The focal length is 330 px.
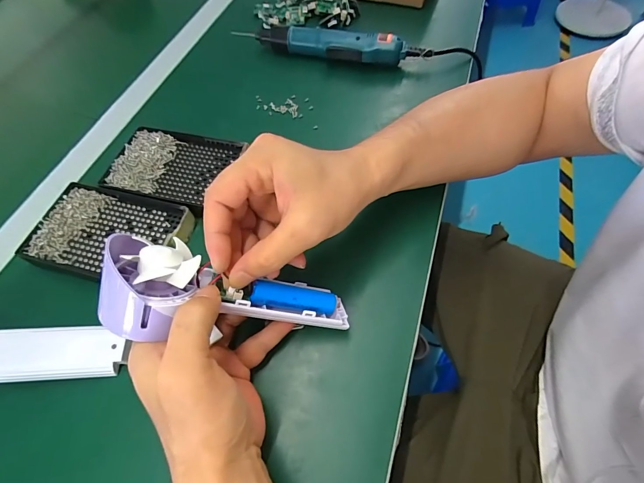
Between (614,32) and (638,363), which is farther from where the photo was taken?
(614,32)

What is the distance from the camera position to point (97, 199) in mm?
342

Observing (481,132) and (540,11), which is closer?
(481,132)

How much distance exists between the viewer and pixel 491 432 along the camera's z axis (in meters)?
0.370

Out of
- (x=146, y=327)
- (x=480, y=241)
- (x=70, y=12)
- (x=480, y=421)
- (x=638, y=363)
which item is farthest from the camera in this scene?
(x=70, y=12)

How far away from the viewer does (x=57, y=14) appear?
3.993 ft

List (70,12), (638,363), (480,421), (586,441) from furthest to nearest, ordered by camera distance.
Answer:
(70,12) > (480,421) > (586,441) > (638,363)

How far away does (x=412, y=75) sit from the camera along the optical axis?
17.89 inches

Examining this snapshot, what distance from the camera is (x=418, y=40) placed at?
598mm

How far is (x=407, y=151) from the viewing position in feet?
0.861

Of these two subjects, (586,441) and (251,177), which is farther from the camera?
(586,441)

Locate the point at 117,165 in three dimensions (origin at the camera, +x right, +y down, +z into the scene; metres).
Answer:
(-0.218, -0.081, 0.356)

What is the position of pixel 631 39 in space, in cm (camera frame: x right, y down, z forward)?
(24.4, -15.9, 26.3)

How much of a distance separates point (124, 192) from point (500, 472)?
1.575ft

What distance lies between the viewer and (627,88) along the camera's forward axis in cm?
25.5

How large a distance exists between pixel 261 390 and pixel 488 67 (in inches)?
85.97

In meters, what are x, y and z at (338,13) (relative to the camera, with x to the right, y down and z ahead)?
(0.025, -0.335, 0.493)

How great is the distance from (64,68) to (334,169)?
649 millimetres

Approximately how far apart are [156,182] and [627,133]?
1.393ft

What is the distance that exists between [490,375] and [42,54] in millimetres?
835

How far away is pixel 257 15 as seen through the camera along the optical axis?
0.531m

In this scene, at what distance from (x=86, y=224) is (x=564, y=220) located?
1.415 m

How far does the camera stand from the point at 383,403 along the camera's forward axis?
0.260 meters
